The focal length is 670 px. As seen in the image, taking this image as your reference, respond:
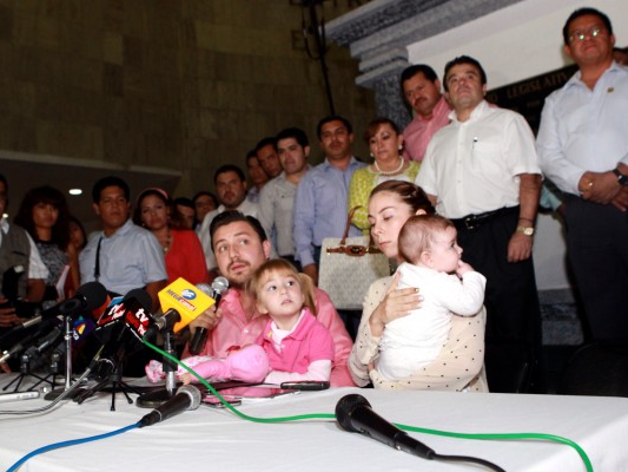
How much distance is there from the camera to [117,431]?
3.87 ft

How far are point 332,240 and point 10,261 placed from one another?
1.90 m

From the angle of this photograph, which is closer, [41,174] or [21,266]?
[21,266]

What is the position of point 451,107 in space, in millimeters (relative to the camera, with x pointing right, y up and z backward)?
(773, 717, -3748)

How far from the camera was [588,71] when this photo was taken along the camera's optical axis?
3.11 metres

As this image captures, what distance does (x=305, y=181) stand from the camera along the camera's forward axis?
400cm

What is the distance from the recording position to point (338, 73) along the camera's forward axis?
10981 millimetres

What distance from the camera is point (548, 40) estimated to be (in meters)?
3.80

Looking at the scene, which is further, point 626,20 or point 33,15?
point 33,15

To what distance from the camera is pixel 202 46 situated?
32.3ft

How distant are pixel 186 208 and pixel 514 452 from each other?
5299 millimetres

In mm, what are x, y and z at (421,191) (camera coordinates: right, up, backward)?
(343, 141, -2138)

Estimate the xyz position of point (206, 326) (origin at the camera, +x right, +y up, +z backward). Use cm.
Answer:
(-35, -29, -216)

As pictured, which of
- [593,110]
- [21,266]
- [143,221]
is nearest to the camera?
[593,110]

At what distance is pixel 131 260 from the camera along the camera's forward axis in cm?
383

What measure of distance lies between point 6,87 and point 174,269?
5264mm

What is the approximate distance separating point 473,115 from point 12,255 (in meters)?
2.70

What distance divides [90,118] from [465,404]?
337 inches

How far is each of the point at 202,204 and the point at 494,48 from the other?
9.93ft

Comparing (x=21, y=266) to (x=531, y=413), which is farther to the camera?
(x=21, y=266)

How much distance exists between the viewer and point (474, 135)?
3.22m

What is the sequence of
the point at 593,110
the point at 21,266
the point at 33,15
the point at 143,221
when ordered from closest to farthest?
the point at 593,110
the point at 21,266
the point at 143,221
the point at 33,15

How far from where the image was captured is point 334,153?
4.02m
